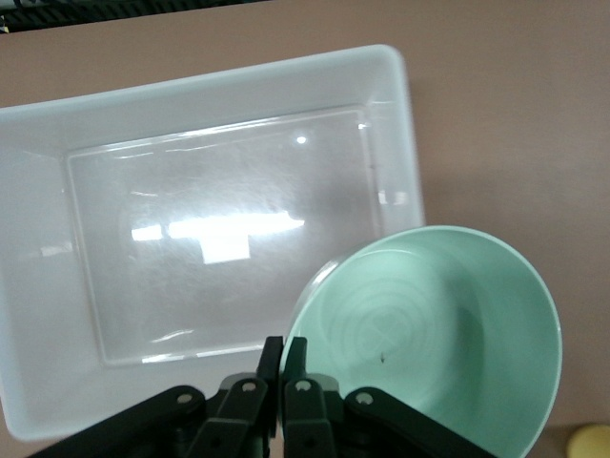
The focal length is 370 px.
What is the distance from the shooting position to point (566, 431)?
357mm

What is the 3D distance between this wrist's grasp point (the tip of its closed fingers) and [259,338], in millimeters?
204

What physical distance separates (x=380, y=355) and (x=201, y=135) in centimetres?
26.3

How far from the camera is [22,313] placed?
0.293m

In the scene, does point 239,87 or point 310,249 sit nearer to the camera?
point 239,87

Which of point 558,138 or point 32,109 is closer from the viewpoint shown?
point 32,109

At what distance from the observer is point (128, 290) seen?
1.187 ft

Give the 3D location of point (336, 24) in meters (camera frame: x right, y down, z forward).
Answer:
(0.027, -0.195, 0.343)

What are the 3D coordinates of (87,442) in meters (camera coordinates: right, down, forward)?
(-0.055, 0.052, 0.091)

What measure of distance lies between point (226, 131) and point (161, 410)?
28.8 cm

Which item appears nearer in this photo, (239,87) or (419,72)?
(239,87)

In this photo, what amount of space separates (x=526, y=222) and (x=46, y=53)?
1.595 ft

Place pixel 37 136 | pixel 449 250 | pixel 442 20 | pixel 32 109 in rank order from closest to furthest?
1. pixel 449 250
2. pixel 32 109
3. pixel 37 136
4. pixel 442 20

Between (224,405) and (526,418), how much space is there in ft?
0.423

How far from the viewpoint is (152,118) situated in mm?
308

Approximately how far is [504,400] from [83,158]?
38.9 cm

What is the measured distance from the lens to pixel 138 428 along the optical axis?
0.096 m

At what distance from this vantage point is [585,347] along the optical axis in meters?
0.352

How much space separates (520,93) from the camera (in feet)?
1.118

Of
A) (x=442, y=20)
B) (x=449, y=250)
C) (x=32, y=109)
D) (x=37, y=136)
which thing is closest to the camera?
(x=449, y=250)

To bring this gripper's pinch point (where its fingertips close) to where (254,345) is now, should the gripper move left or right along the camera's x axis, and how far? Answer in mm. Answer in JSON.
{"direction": "left", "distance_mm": 43}

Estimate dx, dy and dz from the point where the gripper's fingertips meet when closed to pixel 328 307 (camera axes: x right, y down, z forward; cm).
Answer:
(2.1, -2.4, 2.4)

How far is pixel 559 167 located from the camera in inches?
13.52

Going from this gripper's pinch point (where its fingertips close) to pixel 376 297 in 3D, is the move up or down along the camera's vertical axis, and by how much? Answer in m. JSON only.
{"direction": "up", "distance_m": 0.030}

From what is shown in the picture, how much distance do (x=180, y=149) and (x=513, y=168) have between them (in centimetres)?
31.5

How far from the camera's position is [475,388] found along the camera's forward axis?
7.05 inches

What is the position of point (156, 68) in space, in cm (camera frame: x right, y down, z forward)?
(-14.4, -15.7, 35.0)
